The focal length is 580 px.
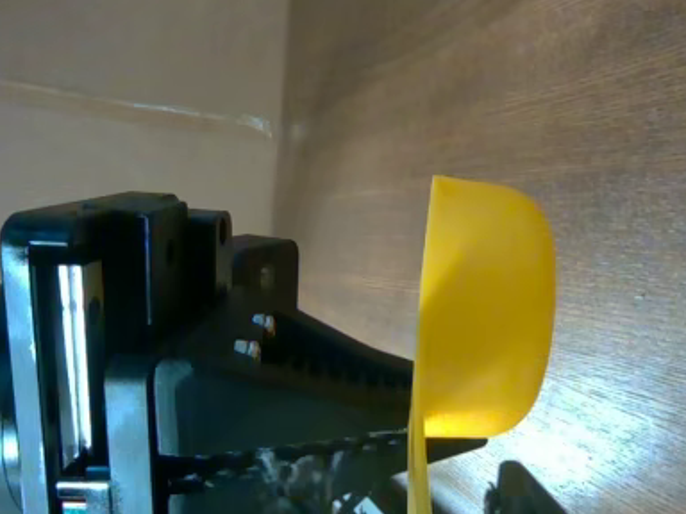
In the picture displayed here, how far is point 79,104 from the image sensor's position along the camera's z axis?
0.763 metres

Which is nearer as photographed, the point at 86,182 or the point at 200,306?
the point at 200,306

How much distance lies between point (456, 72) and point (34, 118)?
0.581 meters

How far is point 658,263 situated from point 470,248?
0.138 m

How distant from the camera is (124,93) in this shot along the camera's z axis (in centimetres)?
77.6

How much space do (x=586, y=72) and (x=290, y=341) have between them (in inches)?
7.72

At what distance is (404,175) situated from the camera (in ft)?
1.446

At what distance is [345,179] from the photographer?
1.862ft

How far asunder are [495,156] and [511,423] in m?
0.232

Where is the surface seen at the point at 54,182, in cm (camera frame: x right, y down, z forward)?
(-35.1, -9.0, 76.2)

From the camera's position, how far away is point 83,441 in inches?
4.95

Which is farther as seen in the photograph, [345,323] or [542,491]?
[345,323]

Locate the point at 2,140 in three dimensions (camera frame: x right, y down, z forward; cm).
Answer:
(-40.0, -13.8, 74.4)

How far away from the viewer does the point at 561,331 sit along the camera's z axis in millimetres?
266

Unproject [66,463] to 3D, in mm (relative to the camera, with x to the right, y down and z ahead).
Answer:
(-56, 43, 126)

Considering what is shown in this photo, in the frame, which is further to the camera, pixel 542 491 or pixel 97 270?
pixel 97 270

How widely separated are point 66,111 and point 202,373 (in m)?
0.739

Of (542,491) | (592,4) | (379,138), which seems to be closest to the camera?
(542,491)

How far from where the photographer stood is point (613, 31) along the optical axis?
247mm

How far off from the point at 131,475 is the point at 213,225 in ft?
0.214

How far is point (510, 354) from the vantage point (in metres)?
0.118

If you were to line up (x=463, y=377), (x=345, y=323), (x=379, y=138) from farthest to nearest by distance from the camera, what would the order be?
(x=345, y=323) → (x=379, y=138) → (x=463, y=377)

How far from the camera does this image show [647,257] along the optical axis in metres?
0.221
